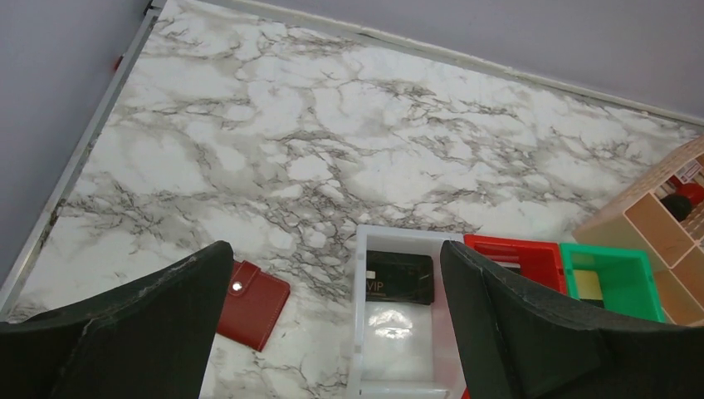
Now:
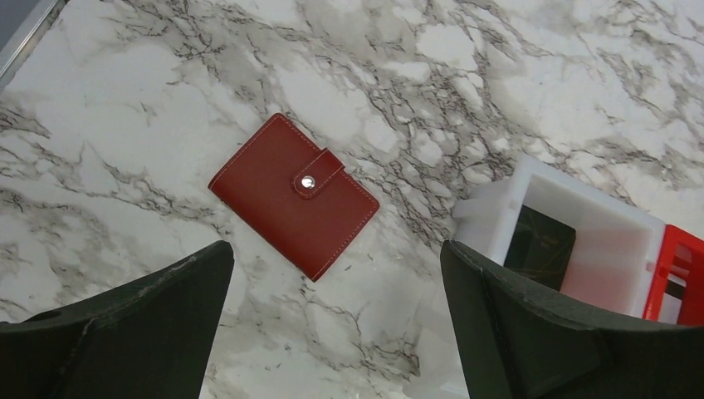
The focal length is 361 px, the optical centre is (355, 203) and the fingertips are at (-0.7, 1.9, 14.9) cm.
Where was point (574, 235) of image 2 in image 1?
[431, 260]
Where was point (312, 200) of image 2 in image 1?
[243, 297]
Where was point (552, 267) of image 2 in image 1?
[422, 286]
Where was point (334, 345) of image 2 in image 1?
[289, 394]
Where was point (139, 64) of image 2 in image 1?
[108, 248]
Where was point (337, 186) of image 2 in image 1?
[258, 282]
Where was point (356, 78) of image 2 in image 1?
[254, 209]
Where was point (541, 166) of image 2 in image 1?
[372, 227]
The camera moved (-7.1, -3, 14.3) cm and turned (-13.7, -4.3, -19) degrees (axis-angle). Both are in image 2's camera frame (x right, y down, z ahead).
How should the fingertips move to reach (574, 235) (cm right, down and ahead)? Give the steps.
Match in image 1: (431, 260)
Lens distortion: small
Without the rotation = (431, 260) rotated by (13.7, 4.3, 19) degrees = (449, 201)
Disparity in x = 449 − 574 = -125 px
Pixels from centre = 449 − 355 = 94 px
Depth = (focal length × move right − pixels from centre × move ahead) ÷ disparity = (361 × (-7.1) − 94 × 14.3) ÷ (-125) = (-2563.1 − 1344.2) ÷ (-125) = -3907.3 ÷ (-125) = 31.3 cm
Right of the camera ≈ 19.3 cm
Down from the camera ≈ 2.8 cm
Offset = (right, down, depth) − fingertips = (19.3, 2.8, 31.3) − (-0.7, 1.9, 14.9) = (20.0, 0.9, 16.4) cm
Between the fingers? no
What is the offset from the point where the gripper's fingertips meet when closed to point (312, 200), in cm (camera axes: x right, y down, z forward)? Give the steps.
Match in image 1: (243, 297)
Lens distortion: small
Without the rotation = (243, 297) rotated by (13.7, 4.3, 19) degrees = (264, 174)
Disparity in x = 264 − 312 = -48 px
Pixels from centre = 264 − 355 = -91 px
Depth = (focal length × move right − pixels from centre × move ahead) ÷ disparity = (361 × (-7.1) − (-91) × 14.3) ÷ (-48) = (-2563.1 − (-1301.3)) ÷ (-48) = -1261.8 ÷ (-48) = 26.3 cm
Right of the camera = (x − centre x) × depth ÷ focal length = (312 − 355) × 26.3 ÷ 361 = -3.1 cm
Down from the camera = (y − centre y) × depth ÷ focal length = (200 − 203) × 26.3 ÷ 361 = -0.2 cm
Offset = (right, down, depth) − fingertips = (-3.1, -0.2, 26.3) − (-0.7, 1.9, 14.9) = (-2.4, -2.1, 11.4) cm
Between the fingers? no
